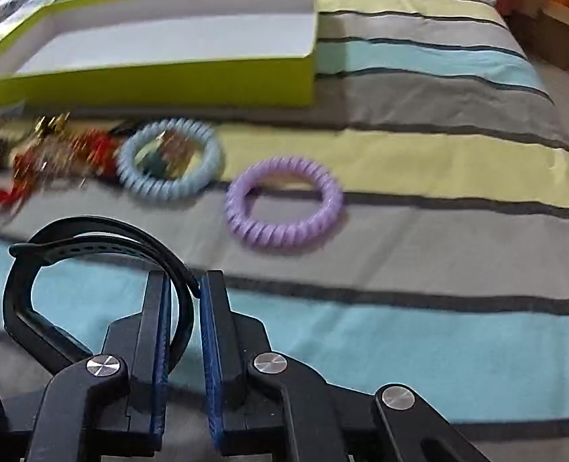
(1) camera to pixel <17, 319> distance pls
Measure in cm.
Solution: 10.7 cm.
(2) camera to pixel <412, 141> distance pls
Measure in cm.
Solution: 21.2 cm.
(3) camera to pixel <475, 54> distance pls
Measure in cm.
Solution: 26.1 cm.
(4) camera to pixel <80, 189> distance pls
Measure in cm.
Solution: 20.2 cm.
